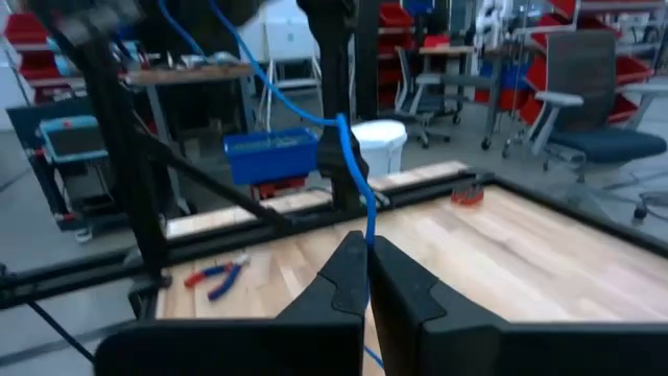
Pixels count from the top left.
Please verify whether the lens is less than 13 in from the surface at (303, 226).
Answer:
no
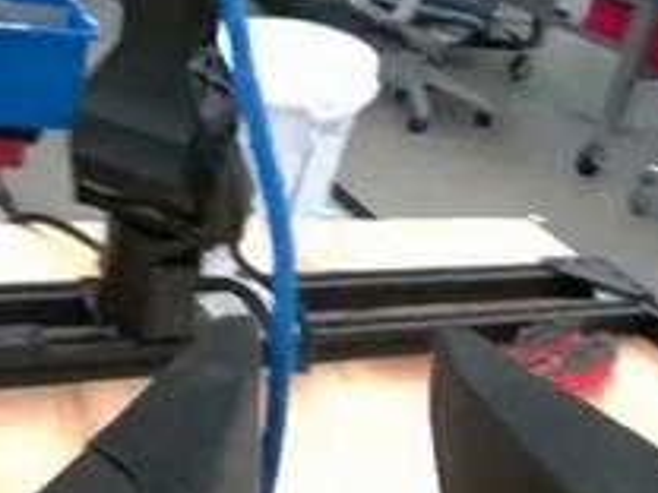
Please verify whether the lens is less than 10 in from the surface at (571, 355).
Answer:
no
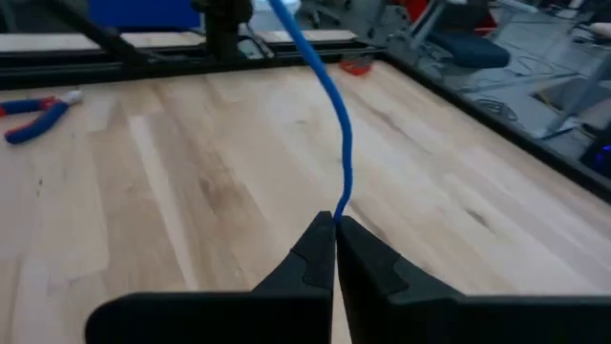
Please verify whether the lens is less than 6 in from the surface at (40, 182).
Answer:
no
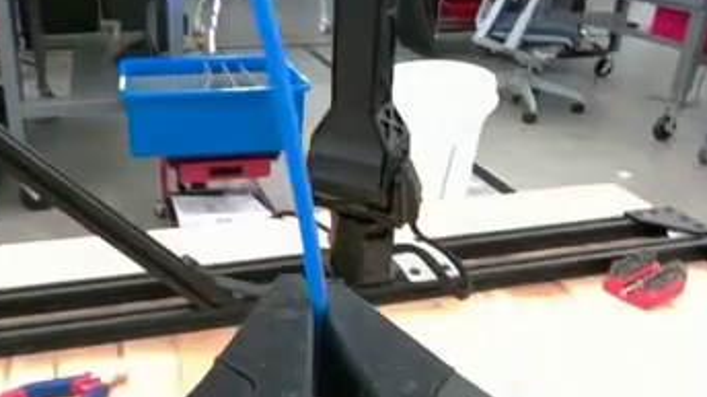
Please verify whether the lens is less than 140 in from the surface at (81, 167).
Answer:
yes
